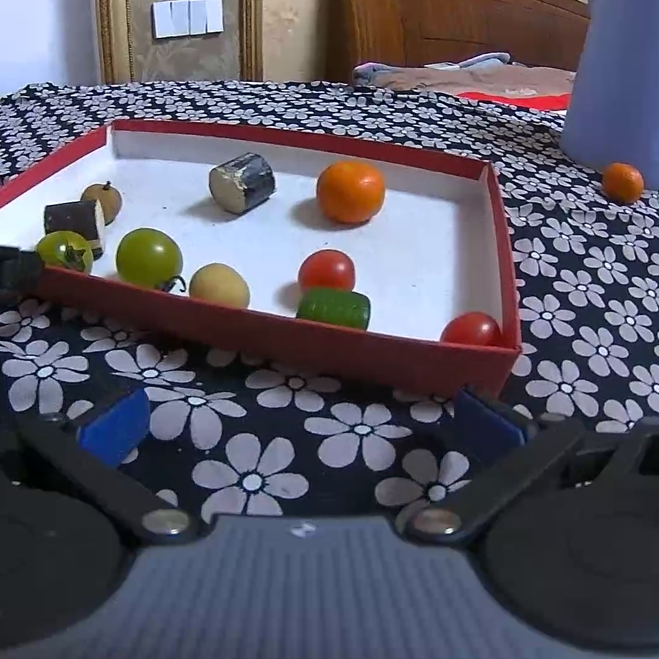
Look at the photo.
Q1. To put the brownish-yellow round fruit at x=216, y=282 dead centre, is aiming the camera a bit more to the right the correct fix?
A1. no

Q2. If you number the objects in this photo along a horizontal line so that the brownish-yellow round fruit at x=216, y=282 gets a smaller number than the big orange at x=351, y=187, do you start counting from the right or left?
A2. left

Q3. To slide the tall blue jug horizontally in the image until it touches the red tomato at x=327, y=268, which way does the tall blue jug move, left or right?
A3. left

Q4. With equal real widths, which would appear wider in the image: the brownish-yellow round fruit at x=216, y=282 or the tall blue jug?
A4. the brownish-yellow round fruit

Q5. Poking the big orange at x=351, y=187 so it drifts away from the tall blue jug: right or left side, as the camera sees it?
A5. right

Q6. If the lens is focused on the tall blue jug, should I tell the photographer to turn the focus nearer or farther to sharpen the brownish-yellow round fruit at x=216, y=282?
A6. nearer

